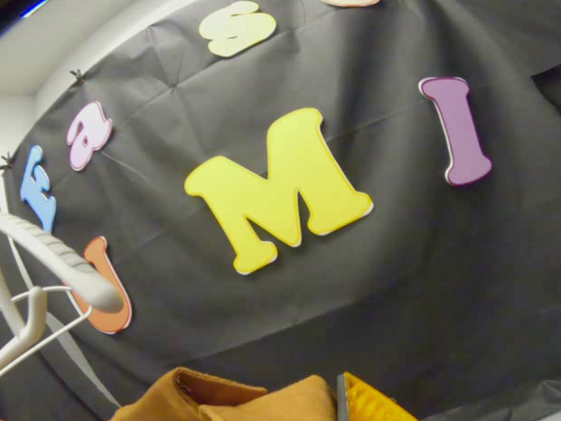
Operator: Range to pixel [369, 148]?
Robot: about 58.4cm
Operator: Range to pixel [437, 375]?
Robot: about 57.7cm
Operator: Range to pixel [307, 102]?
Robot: about 62.0cm
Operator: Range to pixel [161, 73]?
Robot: about 71.9cm
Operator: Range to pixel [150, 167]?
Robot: about 70.0cm
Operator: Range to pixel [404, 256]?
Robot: about 56.6cm
